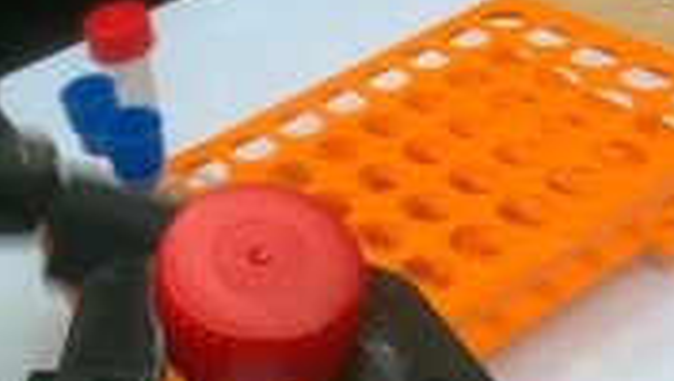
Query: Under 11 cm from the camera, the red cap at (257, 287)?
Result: Yep
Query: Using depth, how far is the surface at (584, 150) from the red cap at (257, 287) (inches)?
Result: 10.3 in
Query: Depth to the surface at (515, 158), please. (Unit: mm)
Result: 318 mm
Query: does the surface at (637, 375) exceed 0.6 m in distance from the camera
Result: Nope
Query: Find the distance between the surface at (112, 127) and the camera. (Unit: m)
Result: 0.213 m
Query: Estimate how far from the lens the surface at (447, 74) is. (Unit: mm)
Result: 353 mm
